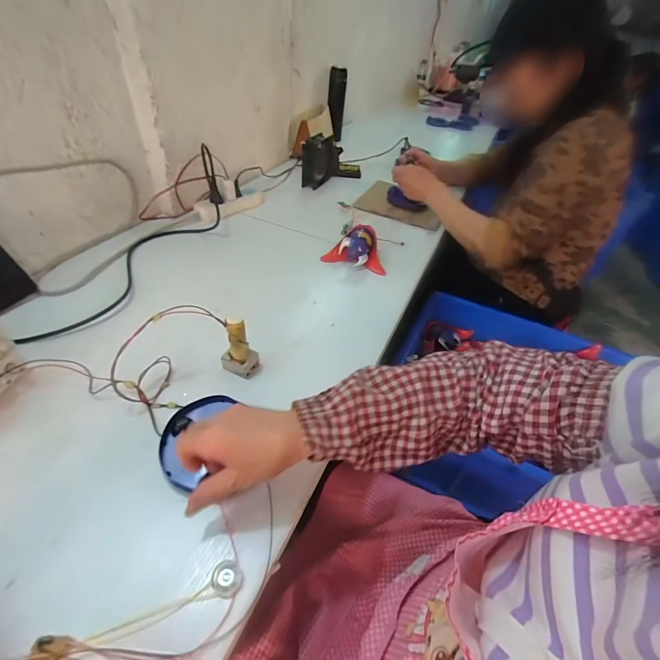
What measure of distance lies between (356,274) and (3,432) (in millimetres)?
563

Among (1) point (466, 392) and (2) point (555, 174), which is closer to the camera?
(1) point (466, 392)

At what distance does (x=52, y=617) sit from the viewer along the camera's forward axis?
11.35 inches

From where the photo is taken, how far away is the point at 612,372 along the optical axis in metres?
0.270

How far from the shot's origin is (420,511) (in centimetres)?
51.5

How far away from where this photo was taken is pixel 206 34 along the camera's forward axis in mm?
659

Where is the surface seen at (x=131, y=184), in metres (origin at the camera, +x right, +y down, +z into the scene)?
(-0.396, -0.290, 0.693)

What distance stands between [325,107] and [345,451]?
3.917ft

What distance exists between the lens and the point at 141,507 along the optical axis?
1.197 feet

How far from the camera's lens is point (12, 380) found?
0.423 meters

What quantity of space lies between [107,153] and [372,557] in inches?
32.05

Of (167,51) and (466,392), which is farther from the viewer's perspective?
(167,51)

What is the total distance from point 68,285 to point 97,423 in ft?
0.996

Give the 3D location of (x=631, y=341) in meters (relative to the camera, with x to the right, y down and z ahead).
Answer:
(1.435, 0.053, 1.654)

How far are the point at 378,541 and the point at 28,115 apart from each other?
82.3 cm

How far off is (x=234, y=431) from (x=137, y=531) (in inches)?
6.49

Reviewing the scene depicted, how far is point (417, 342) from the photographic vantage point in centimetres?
92.0

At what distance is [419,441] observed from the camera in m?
0.332

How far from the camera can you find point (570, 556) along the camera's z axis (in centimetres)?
22.4

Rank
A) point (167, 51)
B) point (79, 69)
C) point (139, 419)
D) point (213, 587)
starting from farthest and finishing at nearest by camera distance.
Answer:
point (167, 51)
point (79, 69)
point (139, 419)
point (213, 587)

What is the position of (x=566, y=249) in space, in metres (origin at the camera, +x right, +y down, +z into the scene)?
(0.537, -0.184, 0.790)

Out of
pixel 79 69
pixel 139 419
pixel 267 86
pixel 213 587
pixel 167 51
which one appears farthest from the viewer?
pixel 267 86

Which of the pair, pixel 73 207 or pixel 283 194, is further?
pixel 283 194
